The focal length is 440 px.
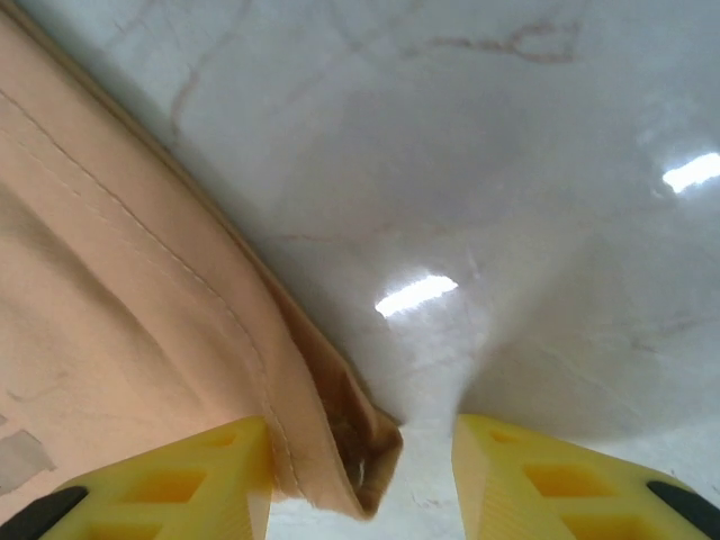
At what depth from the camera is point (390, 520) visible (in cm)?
12.2

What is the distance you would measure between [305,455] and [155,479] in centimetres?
3.1

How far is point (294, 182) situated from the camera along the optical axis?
0.233 ft

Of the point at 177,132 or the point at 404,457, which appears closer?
the point at 177,132

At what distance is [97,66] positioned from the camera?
0.067 metres

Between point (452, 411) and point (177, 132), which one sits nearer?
point (177, 132)

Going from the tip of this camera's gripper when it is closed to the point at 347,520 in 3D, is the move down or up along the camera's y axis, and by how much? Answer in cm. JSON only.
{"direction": "down", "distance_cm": 3.7}

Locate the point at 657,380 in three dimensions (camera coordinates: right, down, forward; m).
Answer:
(0.053, 0.019, 0.076)

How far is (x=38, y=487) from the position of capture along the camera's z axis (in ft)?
0.501

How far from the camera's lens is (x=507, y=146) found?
0.198ft

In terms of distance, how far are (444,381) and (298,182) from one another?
48 mm

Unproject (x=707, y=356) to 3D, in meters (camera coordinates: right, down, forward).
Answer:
(0.057, 0.014, 0.071)

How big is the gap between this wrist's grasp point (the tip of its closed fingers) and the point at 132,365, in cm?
5.6

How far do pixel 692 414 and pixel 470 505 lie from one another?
4.3 centimetres

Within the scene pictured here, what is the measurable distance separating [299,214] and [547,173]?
3.8 centimetres

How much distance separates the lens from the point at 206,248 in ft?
0.260

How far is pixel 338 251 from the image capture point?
0.250ft

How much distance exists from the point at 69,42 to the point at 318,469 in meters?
0.088

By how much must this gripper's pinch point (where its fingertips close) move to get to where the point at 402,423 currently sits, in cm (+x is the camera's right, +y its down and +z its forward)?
(0.9, -0.1, 0.5)

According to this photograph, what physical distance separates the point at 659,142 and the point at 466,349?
44mm

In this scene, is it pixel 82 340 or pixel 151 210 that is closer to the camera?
pixel 151 210

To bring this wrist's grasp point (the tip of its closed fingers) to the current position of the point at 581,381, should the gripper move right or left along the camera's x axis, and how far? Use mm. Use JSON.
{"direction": "right", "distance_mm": 40}

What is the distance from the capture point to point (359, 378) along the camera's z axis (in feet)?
0.305

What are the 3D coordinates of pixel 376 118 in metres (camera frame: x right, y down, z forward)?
(0.003, -0.022, 0.062)

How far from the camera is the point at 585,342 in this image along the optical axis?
2.96 inches
